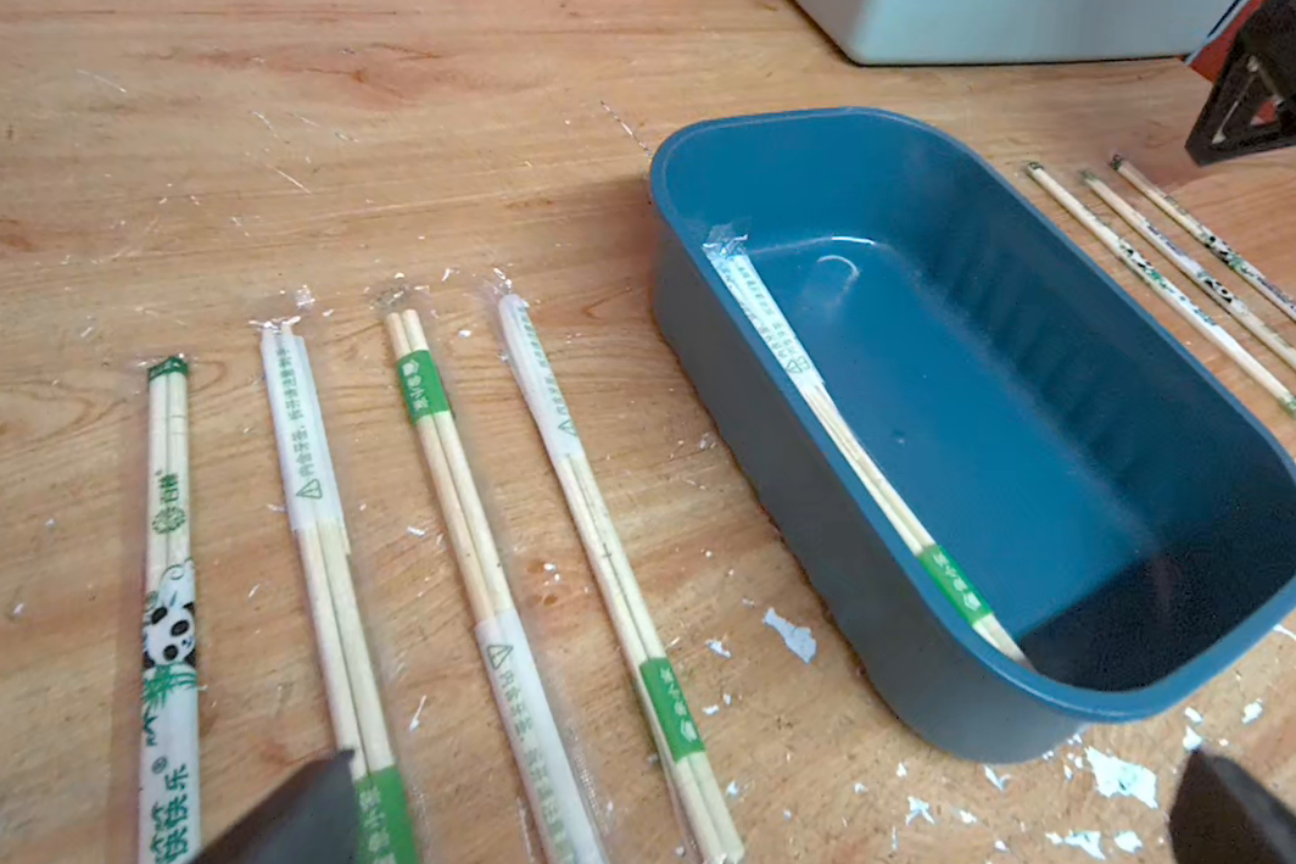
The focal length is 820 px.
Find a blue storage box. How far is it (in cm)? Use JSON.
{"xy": [1122, 509], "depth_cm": 32.0}
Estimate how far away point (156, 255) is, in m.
0.292
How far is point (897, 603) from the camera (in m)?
0.224
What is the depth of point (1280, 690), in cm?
29.0
